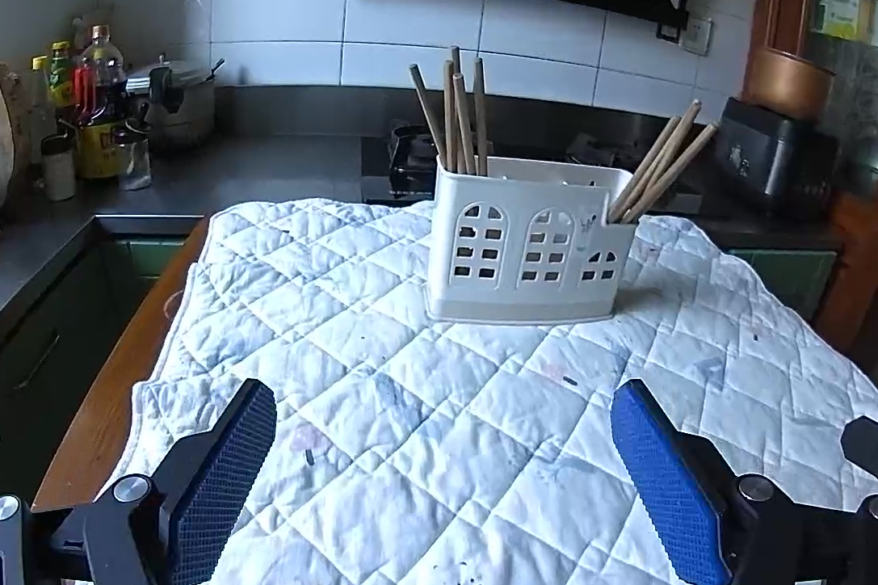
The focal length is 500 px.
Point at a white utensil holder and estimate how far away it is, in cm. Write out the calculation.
Location: (525, 246)
Opposite edges: (526, 322), (539, 160)
Apparent span = sqrt((539 - 526)^2 + (322 - 160)^2) = 163 px
Physical span: about 15.6 cm
Depth = focal length * physical span / apparent span = 500 * 15.6 / 163 = 47.9 cm
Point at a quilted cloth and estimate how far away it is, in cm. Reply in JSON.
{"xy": [444, 527], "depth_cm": 26.4}
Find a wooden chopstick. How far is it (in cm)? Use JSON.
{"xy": [435, 136], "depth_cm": 39.6}
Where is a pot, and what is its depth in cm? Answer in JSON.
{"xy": [175, 93], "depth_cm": 85.0}
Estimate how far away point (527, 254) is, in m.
0.440
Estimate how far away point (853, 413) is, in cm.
35.6
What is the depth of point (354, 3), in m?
1.056
